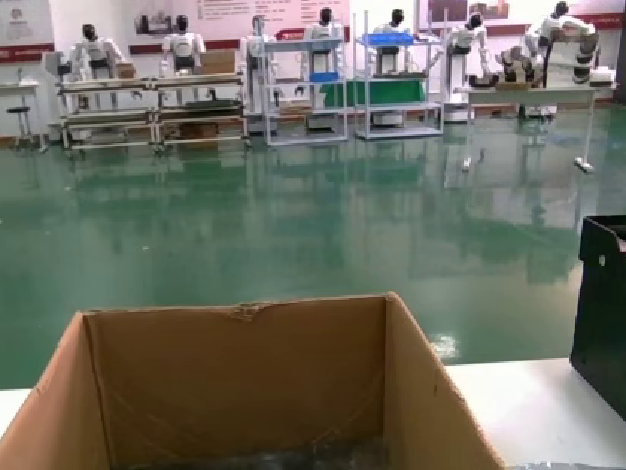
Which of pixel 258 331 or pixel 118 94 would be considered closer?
pixel 258 331

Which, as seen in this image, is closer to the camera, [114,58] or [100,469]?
[100,469]

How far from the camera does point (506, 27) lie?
23.760ft

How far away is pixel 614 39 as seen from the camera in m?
7.499

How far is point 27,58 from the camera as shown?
6455 millimetres

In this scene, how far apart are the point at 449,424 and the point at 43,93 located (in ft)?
23.474

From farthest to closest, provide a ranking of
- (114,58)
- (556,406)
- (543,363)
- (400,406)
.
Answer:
(114,58)
(543,363)
(556,406)
(400,406)

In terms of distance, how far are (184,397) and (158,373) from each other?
2.9cm

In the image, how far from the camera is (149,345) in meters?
0.443

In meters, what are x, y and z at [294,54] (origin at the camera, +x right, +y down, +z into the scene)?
(-0.227, -2.070, 6.794)

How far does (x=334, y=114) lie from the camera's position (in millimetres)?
6580

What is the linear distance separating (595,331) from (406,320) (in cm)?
29.2

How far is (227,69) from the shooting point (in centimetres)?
668.2

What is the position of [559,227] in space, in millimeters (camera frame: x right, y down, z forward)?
(1528, -44, 3828)

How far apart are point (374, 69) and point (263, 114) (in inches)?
52.52

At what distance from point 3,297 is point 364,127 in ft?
14.878

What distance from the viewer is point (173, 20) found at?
22.078 ft

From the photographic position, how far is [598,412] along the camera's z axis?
57.5cm

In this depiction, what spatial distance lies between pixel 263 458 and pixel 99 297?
2670 mm

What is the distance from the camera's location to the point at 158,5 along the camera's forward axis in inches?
262.24

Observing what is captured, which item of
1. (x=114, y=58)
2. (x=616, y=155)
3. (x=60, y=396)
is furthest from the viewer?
(x=114, y=58)

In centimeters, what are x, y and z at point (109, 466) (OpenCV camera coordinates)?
(-16.8, 19.1, 46.2)
